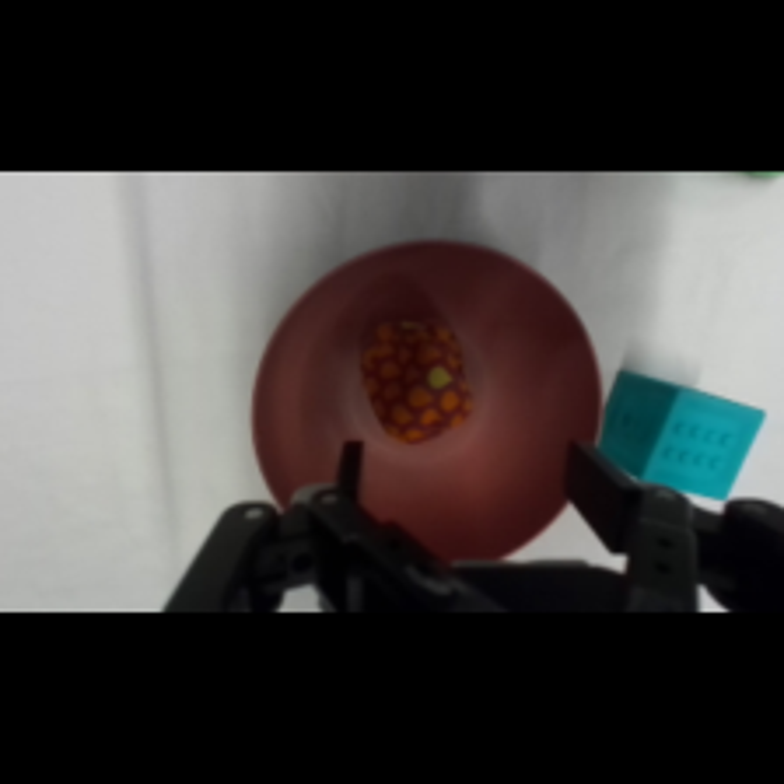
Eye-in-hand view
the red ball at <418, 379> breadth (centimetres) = 5.8
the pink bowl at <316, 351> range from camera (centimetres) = 23.8
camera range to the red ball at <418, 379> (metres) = 0.241
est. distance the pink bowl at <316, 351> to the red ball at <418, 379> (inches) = 2.3
